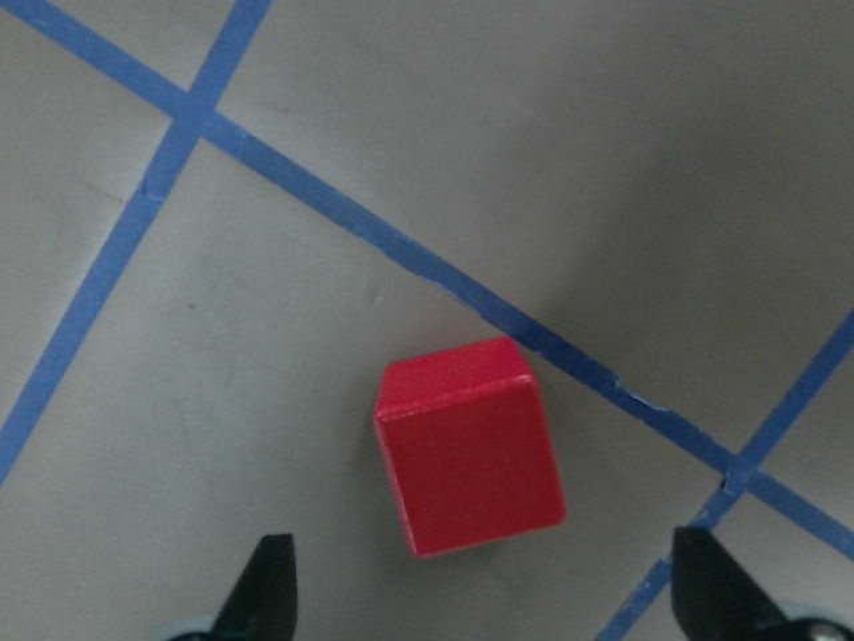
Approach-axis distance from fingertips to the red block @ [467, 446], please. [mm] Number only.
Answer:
24
